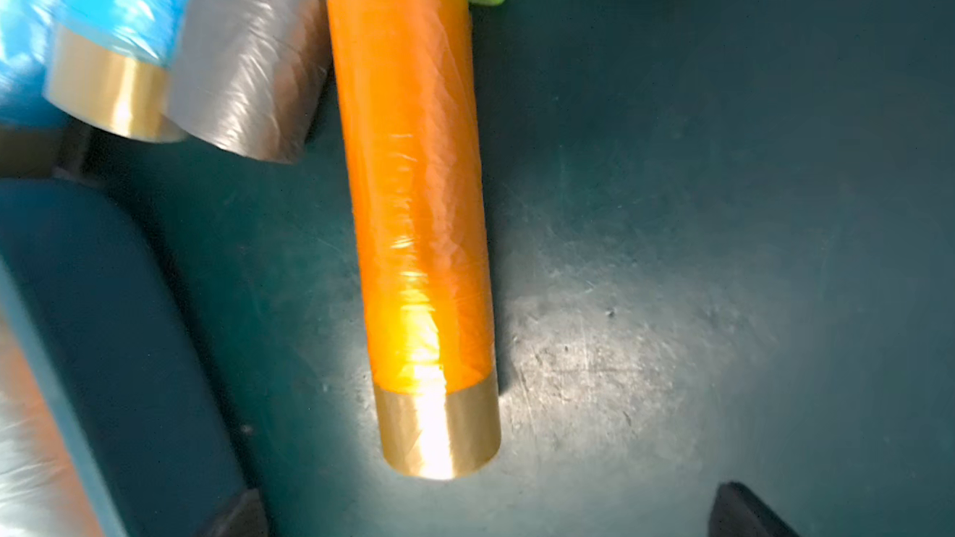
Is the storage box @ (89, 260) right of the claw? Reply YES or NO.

NO

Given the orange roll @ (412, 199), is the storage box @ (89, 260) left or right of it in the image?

left

